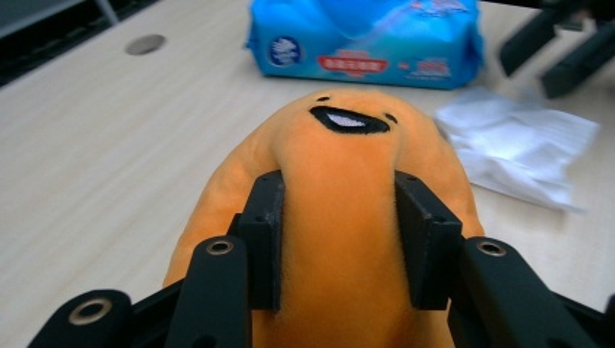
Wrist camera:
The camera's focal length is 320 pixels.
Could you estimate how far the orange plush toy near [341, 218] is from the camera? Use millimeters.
87 mm
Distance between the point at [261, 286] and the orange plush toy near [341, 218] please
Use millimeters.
28 mm
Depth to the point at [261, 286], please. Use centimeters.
8 cm
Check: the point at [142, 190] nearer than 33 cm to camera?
Yep
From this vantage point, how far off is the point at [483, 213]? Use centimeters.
20 cm
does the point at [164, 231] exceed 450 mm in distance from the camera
Nope
